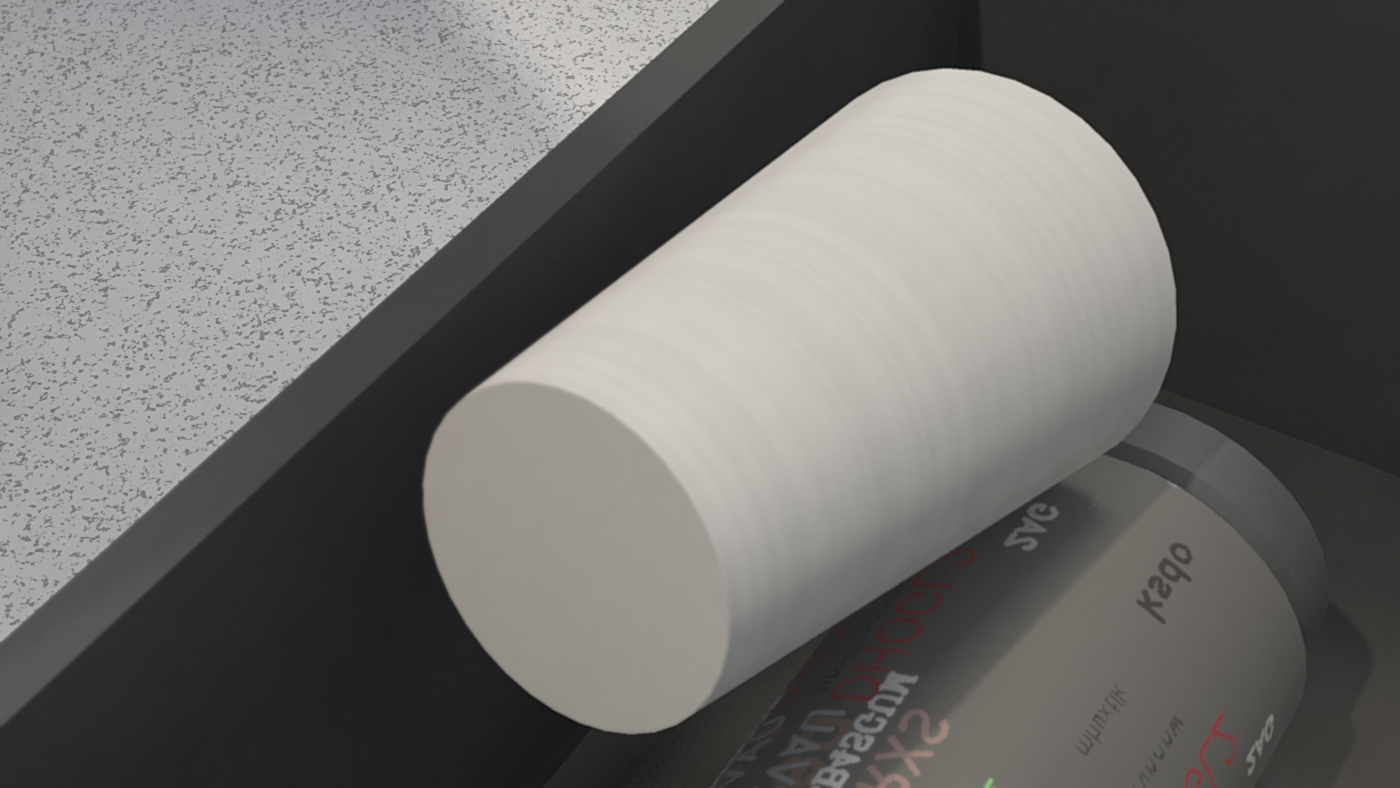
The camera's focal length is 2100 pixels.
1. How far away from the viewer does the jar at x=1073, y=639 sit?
About 30.9 cm
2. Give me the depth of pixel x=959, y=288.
About 27.5 cm
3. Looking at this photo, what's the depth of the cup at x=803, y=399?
About 25.3 cm
